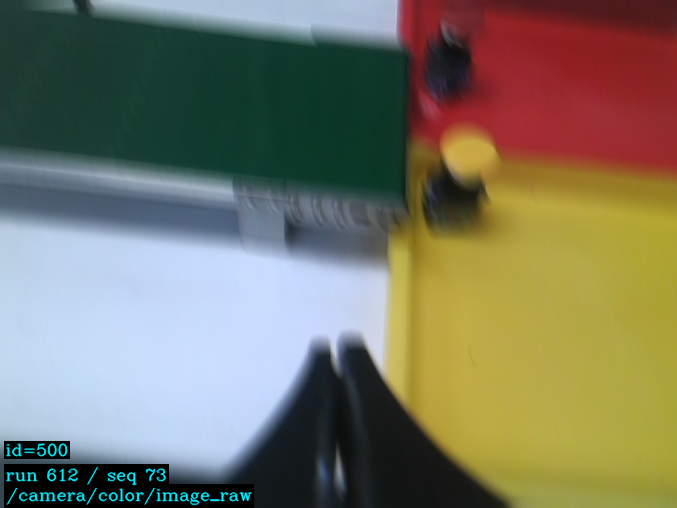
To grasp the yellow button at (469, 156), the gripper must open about 3.6 centimetres.
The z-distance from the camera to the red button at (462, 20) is 42.4 centimetres.
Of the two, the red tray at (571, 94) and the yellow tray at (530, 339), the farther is the red tray.
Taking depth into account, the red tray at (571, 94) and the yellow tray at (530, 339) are 26.2 centimetres apart.
